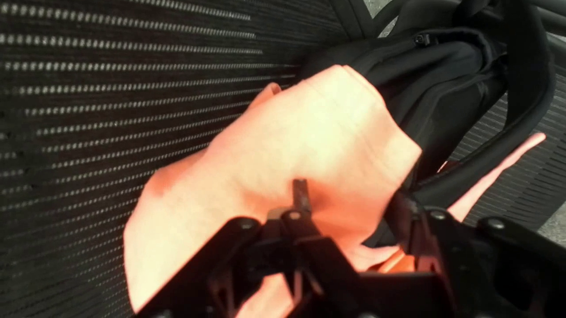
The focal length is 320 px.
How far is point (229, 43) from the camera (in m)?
0.176
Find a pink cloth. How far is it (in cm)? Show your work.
Position in the image: (283, 146)
Edge pixels: (135, 207), (420, 155)
Size in pixels = √((420 - 135)² + (207 - 155)²) = 290 px
True size ≈ 15.4 cm
Depth = focal length · true size / size in pixels = 320 · 15.4 / 290 = 17.0 cm
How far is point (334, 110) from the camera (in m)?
0.159
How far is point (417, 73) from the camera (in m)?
0.237
